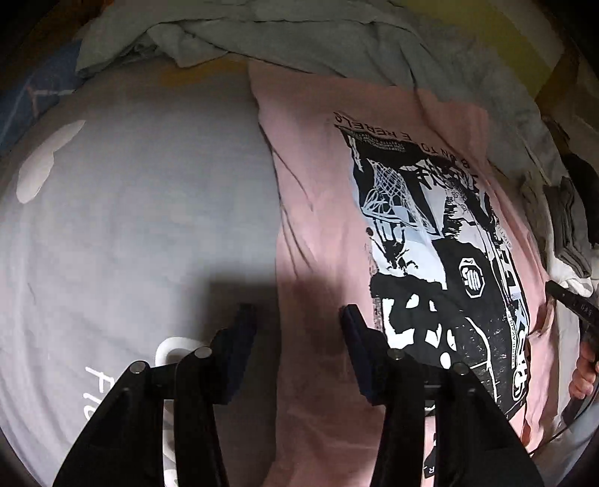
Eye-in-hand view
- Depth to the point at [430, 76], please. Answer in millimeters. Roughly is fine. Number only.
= 270
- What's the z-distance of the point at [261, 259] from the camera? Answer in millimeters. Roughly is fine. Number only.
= 129
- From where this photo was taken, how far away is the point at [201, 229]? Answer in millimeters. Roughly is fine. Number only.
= 128
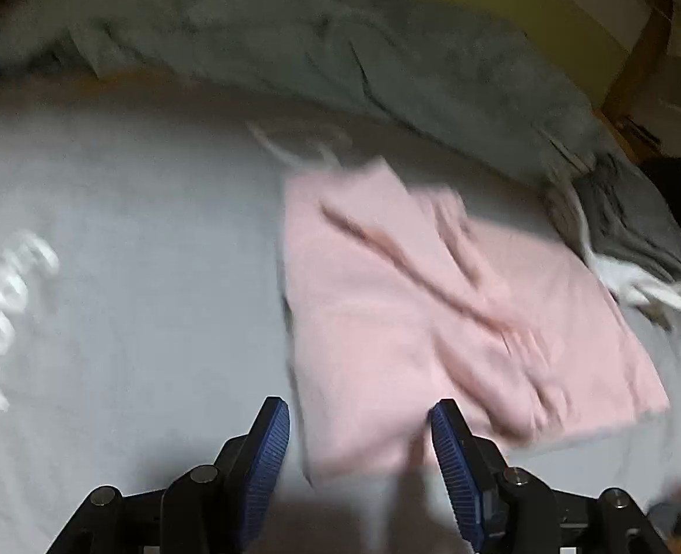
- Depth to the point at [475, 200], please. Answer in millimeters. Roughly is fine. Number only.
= 382
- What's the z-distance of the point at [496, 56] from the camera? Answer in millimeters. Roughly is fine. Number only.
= 646
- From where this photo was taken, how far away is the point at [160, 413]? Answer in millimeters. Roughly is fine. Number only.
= 120
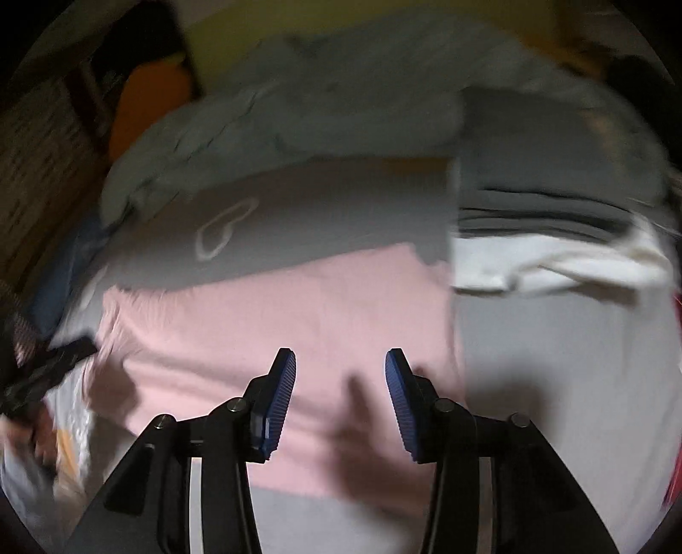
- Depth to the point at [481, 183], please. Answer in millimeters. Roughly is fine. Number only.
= 152
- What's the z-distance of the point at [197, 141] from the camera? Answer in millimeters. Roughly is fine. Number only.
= 493
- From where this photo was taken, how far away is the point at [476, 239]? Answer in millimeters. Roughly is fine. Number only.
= 177
